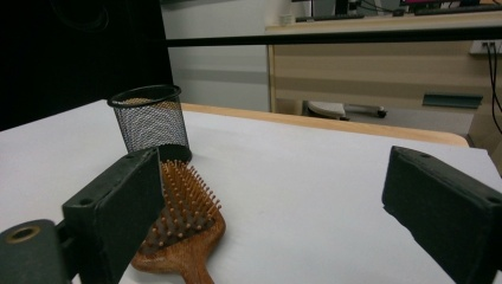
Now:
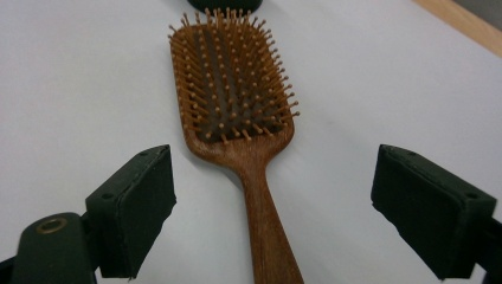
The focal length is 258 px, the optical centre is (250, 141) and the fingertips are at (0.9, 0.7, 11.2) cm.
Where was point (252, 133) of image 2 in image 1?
[187, 234]
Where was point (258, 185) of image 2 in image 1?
[197, 272]
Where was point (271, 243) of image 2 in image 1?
out of view
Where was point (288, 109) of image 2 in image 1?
[214, 207]
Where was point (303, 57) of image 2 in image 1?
[229, 179]
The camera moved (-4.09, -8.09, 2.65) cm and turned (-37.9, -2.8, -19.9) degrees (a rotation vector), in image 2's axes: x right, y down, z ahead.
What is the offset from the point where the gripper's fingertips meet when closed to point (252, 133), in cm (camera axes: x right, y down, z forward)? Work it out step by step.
Match in image 1: (187, 234)
Lens distortion: small
Corrected for the turn = (187, 234) rotated by (37.9, 2.8, 19.9) degrees = (202, 35)
Shift in y = 35 - 133 = -98 px
Pixels from centre = 35 - 141 = -106 px
Depth = (focal length * move down - pixels from centre * move ahead) / shift = (258 * (-8.09) - (-106) * 2.65) / (-98) = (-2087.22 - (-280.9)) / (-98) = -1806.32 / (-98) = 18.4 cm
Right of the camera = (x - centre x) * depth / focal length = (252 - 250) * 18.4 / 258 = 0.1 cm
Down from the camera = (y - centre y) * depth / focal length = (133 - 141) * 18.4 / 258 = -0.6 cm
Offset = (right, down, depth) - fingertips = (0.1, -0.6, 18.4) - (0.9, 0.7, 11.2) = (-0.8, -1.3, 7.2) cm
Would the fingertips close on that exact spot? no
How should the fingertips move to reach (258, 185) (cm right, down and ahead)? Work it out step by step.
Match in image 1: (197, 272)
Lens distortion: small
Corrected for the turn = (197, 272) rotated by (37.9, 2.8, 19.9) degrees = (204, 72)
Shift in y = 72 - 185 = -113 px
Pixels from centre = 72 - 141 = -69 px
Depth = (focal length * move down - pixels from centre * move ahead) / shift = (258 * (-8.09) - (-69) * 2.65) / (-113) = (-2087.22 - (-182.85)) / (-113) = -1904.37 / (-113) = 16.9 cm
Right of the camera = (x - centre x) * depth / focal length = (258 - 250) * 16.9 / 258 = 0.5 cm
Down from the camera = (y - centre y) * depth / focal length = (185 - 141) * 16.9 / 258 = 2.9 cm
Offset = (right, down, depth) - fingertips = (0.5, 2.9, 16.9) - (0.9, 0.7, 11.2) = (-0.4, 2.2, 5.7) cm
Would the fingertips close on that exact spot? no
